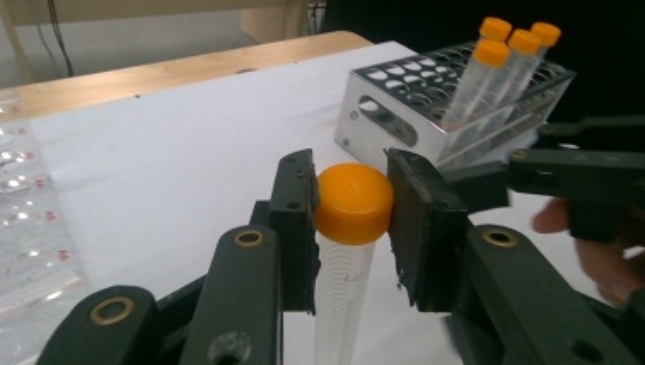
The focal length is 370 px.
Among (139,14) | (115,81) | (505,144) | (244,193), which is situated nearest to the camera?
(244,193)

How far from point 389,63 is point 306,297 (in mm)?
295

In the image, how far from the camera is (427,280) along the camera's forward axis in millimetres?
78

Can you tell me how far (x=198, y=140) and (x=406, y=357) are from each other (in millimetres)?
239

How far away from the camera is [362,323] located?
226 millimetres

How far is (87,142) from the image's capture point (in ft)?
0.990

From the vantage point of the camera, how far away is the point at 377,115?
12.61 inches

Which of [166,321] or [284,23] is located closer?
[166,321]

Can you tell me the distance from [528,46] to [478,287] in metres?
0.276

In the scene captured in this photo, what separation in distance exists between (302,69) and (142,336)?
44.3 centimetres

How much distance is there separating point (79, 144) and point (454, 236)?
1.057 feet

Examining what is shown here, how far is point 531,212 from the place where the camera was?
12.91 inches

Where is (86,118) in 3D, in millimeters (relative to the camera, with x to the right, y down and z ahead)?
(-213, -58, 324)

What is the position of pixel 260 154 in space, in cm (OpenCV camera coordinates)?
(-5.6, -2.5, 32.8)

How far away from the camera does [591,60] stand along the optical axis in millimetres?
803

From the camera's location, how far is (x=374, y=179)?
93mm

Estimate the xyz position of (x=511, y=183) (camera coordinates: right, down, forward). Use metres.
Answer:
(0.083, 0.000, 0.165)

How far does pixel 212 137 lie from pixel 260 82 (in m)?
0.117

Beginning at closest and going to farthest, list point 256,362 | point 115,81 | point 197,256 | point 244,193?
point 256,362, point 197,256, point 244,193, point 115,81

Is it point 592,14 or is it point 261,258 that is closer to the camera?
point 261,258

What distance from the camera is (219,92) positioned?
0.391 metres

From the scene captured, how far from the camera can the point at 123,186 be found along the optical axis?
0.274 meters

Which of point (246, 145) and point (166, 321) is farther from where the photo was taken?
point (246, 145)
